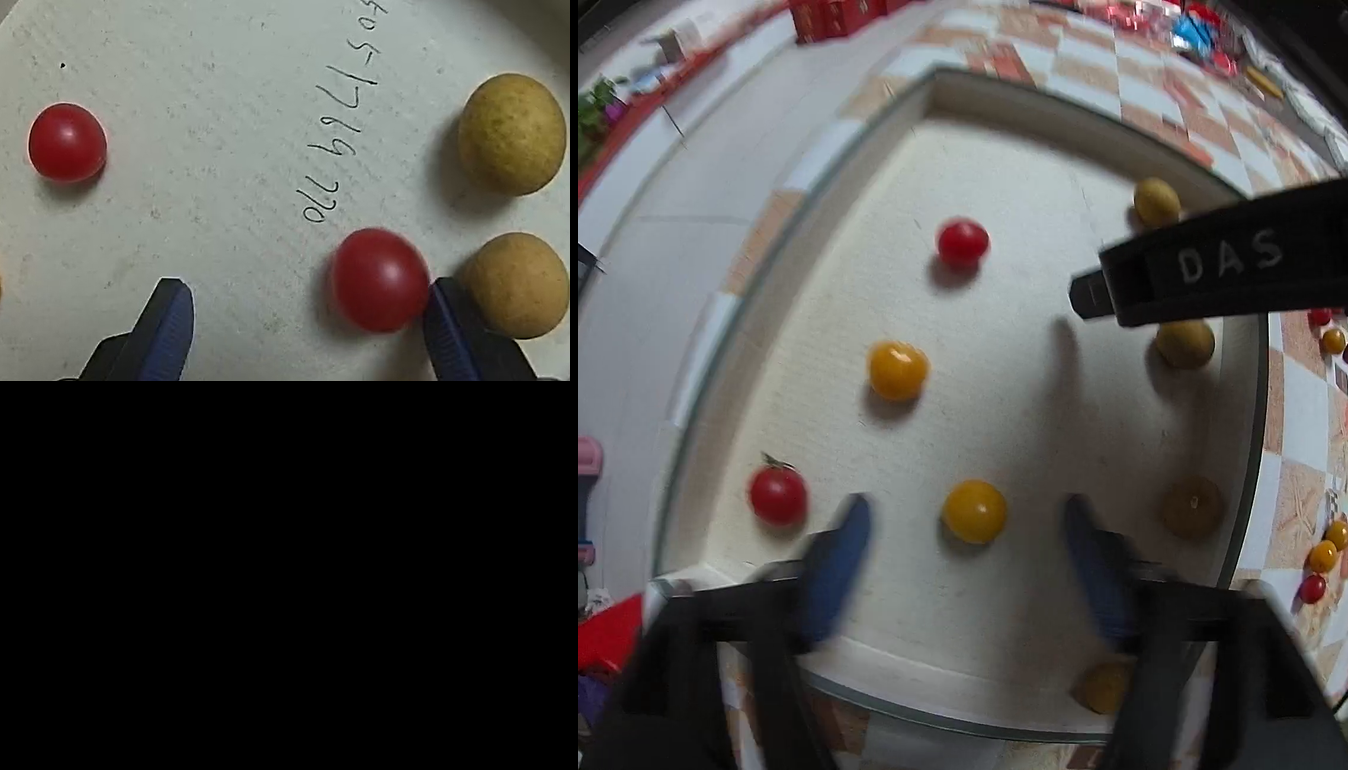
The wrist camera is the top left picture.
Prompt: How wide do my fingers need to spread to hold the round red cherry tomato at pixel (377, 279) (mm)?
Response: 23

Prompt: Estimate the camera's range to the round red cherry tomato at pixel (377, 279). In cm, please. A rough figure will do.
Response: 11

